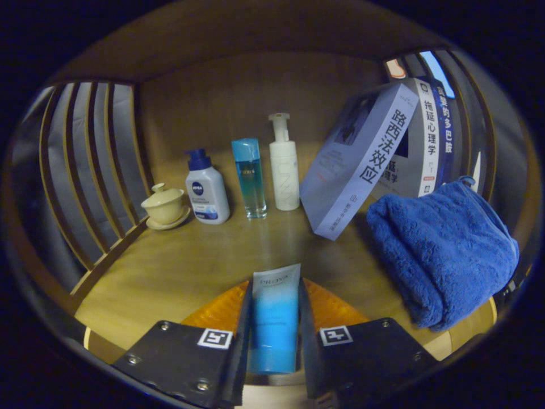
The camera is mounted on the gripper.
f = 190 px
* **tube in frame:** 1.
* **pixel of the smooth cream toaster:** Not in the image.
